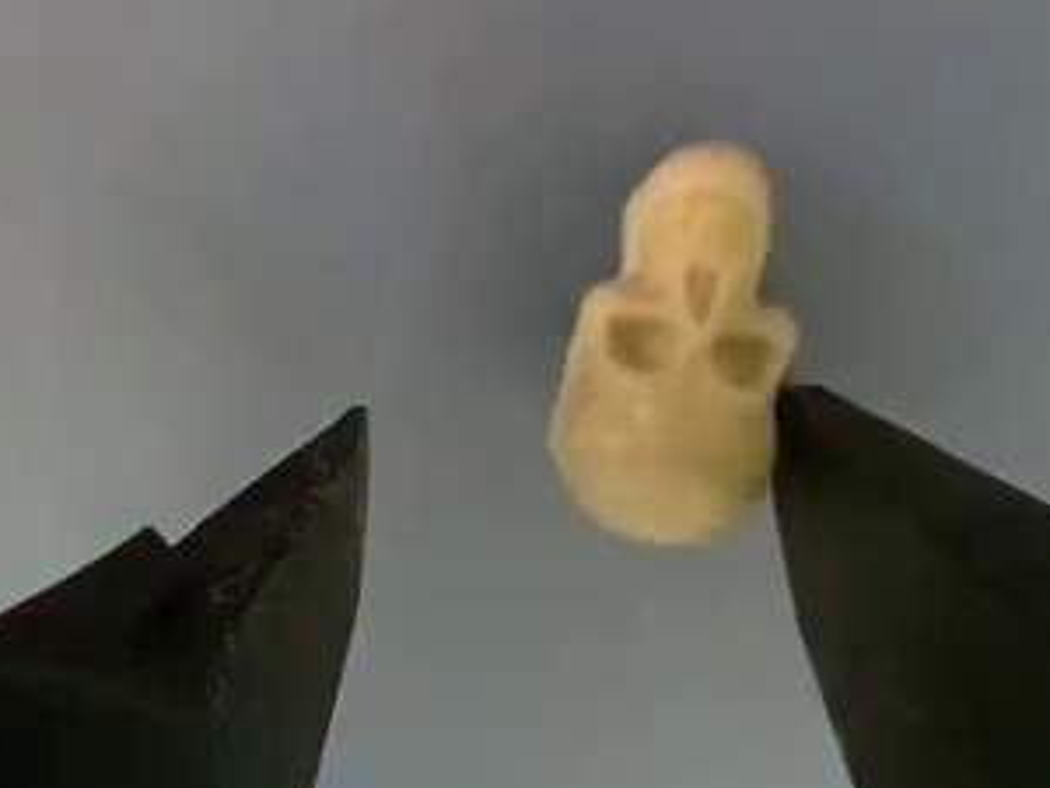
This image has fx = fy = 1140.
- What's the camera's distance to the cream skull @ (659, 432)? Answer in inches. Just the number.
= 3.9
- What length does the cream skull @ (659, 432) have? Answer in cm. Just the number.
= 3.6
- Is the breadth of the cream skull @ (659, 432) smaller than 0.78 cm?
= No
